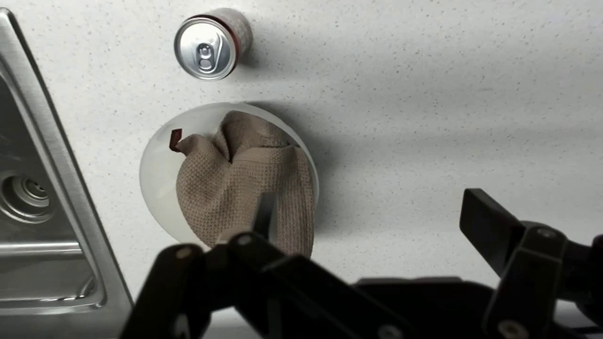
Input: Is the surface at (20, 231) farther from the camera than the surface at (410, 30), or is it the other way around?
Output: surface at (20, 231)
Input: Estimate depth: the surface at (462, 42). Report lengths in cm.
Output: 39.7
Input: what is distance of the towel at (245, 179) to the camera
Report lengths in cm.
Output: 38.1
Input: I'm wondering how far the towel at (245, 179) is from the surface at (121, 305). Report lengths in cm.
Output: 40.2
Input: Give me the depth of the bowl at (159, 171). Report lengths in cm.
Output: 40.5
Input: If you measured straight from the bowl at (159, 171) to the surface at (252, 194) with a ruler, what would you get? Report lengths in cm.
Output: 11.9
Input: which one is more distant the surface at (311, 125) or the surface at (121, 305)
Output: surface at (121, 305)
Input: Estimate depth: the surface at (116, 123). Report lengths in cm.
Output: 44.1
